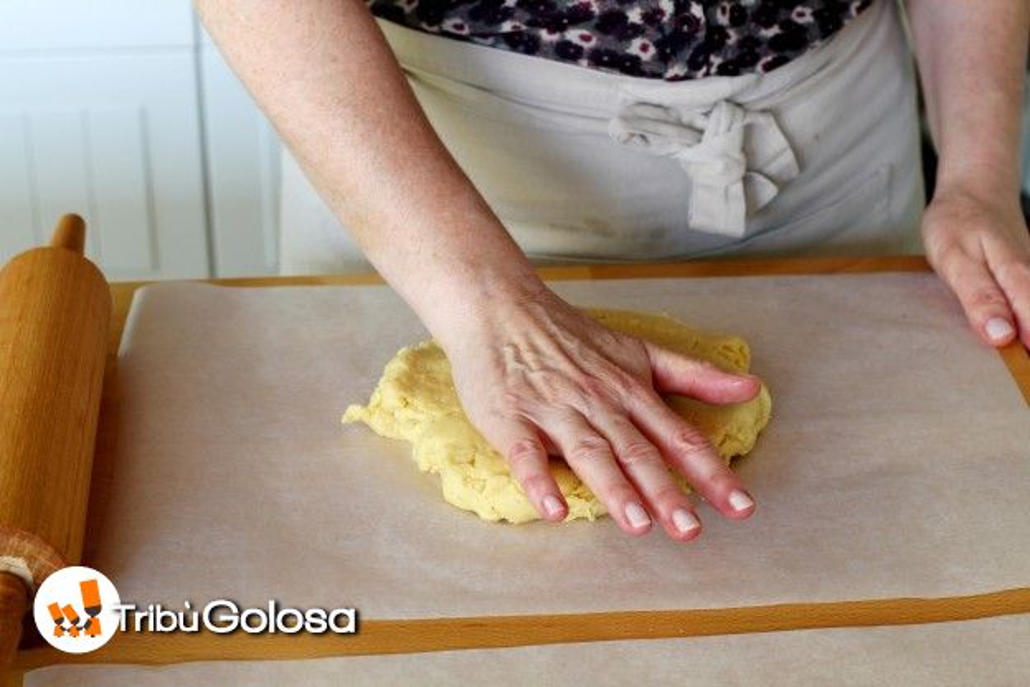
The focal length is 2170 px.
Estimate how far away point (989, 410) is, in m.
1.10
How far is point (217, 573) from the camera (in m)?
0.97
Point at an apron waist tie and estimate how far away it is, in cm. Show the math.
Pixel: (713, 157)
Opposite edges: (619, 111), (778, 189)
Size in the image = √((778 − 619)² + (189 − 111)²) = 177 px
True size ≈ 10.0 cm
Depth = focal length × true size ÷ size in the image = 2170 × 10.0 ÷ 177 = 122.6 cm
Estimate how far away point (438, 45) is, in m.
1.22
